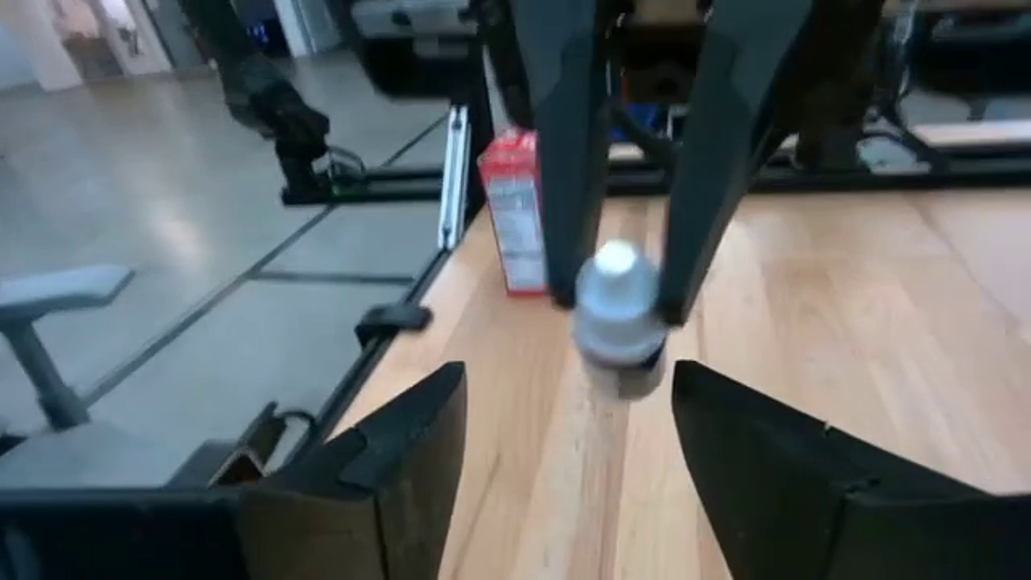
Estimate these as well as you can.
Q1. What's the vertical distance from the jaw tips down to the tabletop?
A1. approximately 16.7 cm

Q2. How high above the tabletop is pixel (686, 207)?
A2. approximately 20.5 cm

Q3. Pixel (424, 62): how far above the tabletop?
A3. approximately 21.6 cm

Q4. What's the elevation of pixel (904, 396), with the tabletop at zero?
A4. approximately 0.0 cm

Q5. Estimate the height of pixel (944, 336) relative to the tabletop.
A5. approximately 0.0 cm

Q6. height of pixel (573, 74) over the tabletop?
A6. approximately 22.2 cm

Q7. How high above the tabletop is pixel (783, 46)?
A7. approximately 22.4 cm

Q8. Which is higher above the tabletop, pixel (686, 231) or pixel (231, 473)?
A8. pixel (686, 231)

